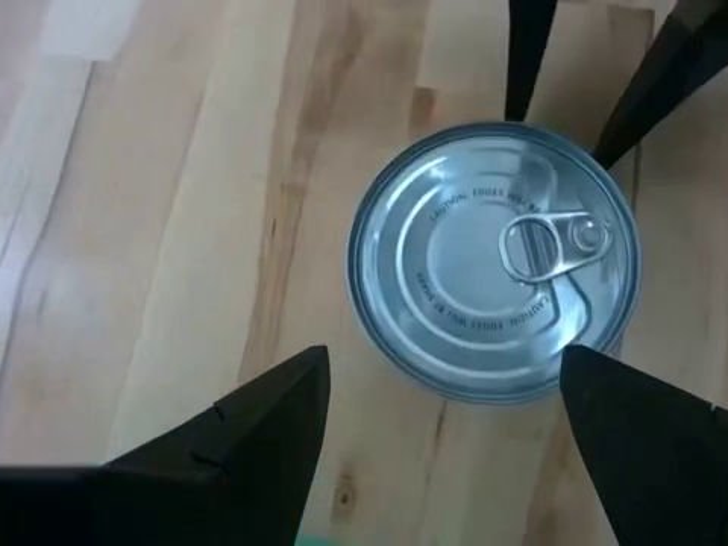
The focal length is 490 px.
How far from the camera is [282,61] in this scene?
20.8 cm

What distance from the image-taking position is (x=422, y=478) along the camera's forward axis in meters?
0.164

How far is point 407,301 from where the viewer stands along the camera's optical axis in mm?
139

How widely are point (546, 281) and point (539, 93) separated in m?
0.088

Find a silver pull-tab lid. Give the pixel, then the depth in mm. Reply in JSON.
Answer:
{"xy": [492, 266], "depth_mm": 138}

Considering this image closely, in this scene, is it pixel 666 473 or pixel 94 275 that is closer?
pixel 666 473

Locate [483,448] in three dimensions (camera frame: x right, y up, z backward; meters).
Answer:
(0.040, -0.059, -0.162)

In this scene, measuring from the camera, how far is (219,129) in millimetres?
207

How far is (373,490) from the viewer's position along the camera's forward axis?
0.166 metres

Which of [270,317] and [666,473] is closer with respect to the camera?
[666,473]

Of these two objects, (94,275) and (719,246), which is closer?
(719,246)

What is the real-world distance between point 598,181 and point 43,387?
213 millimetres

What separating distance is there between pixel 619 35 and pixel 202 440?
203 millimetres

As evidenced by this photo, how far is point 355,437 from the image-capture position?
17.1 centimetres

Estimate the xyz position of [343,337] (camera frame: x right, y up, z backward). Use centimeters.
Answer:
(-0.7, -2.3, -17.9)

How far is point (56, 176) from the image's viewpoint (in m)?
0.217

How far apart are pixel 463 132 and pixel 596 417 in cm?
9.1

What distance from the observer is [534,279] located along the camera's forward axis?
135 millimetres
